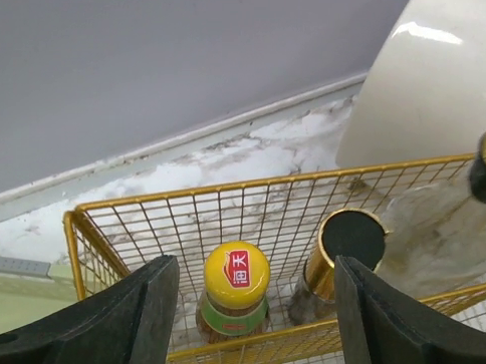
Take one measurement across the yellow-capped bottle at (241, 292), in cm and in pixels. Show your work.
Actual size ≈ 3.0 cm
Opposite edges: (204, 291), (266, 293)
Size in pixels = sqrt((266 - 204)^2 + (293 - 291)^2) = 62 px
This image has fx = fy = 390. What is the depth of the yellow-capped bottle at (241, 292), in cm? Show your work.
Distance from the camera = focal length * actual size / size in pixels = 390 * 3.0 / 62 = 18.9 cm
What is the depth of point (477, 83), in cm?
27.7
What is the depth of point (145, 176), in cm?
46.8
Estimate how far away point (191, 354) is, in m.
0.21
